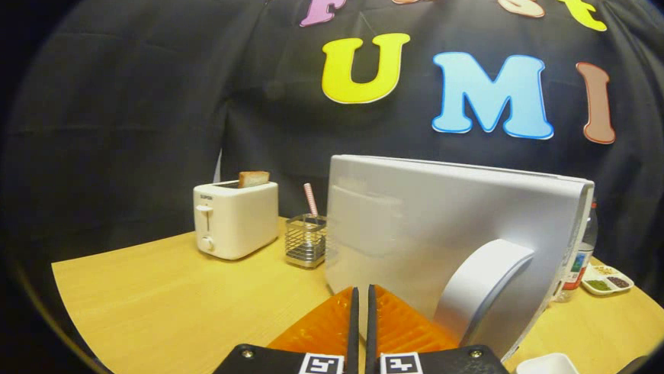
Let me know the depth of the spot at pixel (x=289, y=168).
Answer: 858 mm
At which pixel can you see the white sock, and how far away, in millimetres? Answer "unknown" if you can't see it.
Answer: unknown
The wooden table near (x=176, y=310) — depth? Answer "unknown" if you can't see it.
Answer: 280 mm
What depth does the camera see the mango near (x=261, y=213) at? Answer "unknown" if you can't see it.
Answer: unknown
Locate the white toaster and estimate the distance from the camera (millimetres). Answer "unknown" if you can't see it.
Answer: (x=235, y=218), 466 mm
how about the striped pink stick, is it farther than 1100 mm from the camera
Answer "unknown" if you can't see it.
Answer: no
